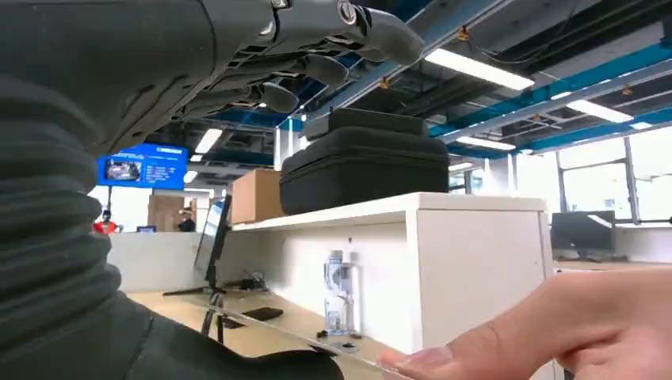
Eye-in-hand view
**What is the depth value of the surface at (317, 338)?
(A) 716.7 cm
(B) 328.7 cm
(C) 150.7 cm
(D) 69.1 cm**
D

